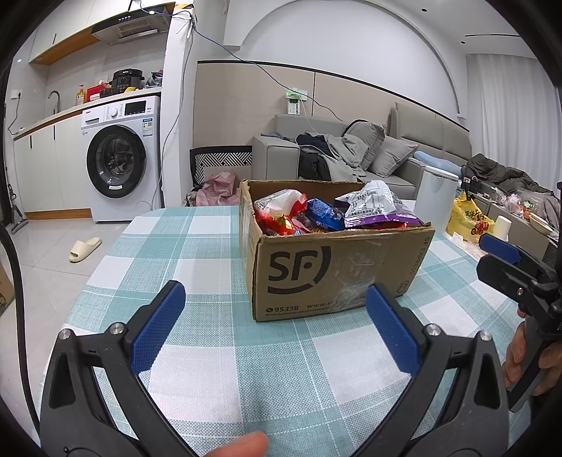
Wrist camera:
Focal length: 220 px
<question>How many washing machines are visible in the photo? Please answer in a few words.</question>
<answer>One washing machine</answer>
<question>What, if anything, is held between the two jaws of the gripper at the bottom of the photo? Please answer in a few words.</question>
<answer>Nothing at all</answer>
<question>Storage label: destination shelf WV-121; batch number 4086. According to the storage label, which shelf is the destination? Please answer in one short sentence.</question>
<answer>The destination shelf is WV-121.</answer>
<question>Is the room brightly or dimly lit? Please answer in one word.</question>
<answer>Brightly</answer>
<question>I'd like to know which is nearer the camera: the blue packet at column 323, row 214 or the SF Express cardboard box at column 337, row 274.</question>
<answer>The SF Express cardboard box</answer>
